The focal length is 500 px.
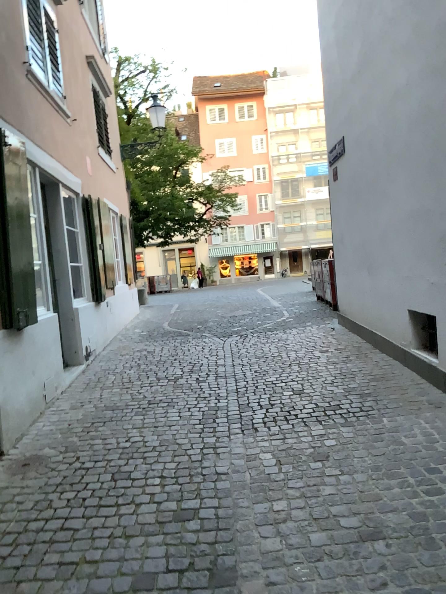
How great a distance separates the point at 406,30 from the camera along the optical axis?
13.2 ft

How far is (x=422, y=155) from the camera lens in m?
4.07

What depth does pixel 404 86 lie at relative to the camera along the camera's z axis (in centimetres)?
416

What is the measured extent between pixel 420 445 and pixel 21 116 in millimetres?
4341

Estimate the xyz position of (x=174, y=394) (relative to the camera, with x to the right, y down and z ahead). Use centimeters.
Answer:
(-44, 97, 462)

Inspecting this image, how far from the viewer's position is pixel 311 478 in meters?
2.77

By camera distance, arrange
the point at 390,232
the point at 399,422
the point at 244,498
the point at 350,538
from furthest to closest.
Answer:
the point at 390,232 > the point at 399,422 > the point at 244,498 > the point at 350,538

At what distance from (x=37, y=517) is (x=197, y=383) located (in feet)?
8.19

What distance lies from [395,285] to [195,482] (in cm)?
287

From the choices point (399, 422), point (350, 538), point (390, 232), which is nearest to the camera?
point (350, 538)

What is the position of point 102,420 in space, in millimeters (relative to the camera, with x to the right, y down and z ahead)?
(-966, 1045, 4008)

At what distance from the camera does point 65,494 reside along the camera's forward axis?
2.83 meters

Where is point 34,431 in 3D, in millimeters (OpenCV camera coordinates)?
(-1442, 1088, 3830)

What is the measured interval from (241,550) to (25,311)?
8.46 feet

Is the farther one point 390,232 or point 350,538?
point 390,232

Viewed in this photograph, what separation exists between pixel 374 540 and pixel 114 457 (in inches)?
70.0

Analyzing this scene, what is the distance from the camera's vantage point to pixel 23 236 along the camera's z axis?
12.9ft

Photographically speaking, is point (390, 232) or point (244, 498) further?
point (390, 232)

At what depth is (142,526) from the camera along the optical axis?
2.46 metres

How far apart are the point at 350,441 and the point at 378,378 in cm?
141

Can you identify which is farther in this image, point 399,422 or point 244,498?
point 399,422

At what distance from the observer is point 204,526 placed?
2416 mm

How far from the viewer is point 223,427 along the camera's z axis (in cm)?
369
